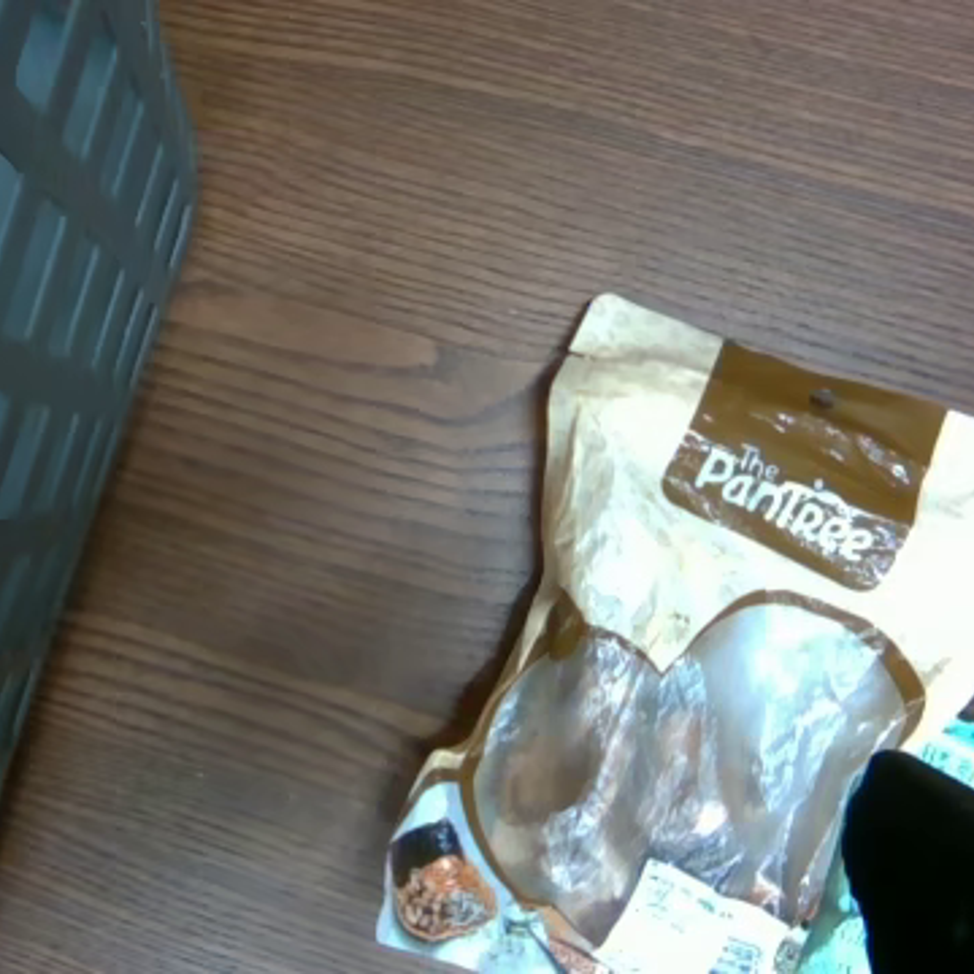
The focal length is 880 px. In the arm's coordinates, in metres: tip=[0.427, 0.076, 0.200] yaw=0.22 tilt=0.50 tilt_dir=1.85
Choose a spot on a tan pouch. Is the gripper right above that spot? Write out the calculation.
Tan pouch: at (813, 531)
Going straight down, the gripper lands at: (398, 619)
Gap right in the picture ≈ 0.131 m
Gap up in the picture ≈ 0.031 m
Picture right, in the arm's axes = (cos(yaw), sin(yaw)) = (cos(0.22), sin(0.22)) = (0.976, 0.218)
Picture up, in the arm's axes = (-sin(yaw), cos(yaw)) = (-0.218, 0.976)
Move = gap right × picture right + gap up × picture up = 0.131 × (0.976, 0.218) + 0.031 × (-0.218, 0.976) = (0.121, 0.059) m
New position = tip + move = (0.427, 0.076) + (0.121, 0.059) = (0.548, 0.135) m
Distance to move = √(0.121² + 0.059²) = 0.135 m
Lined up (within 0.02 m)? 0.135 ≥ 0.02, so no
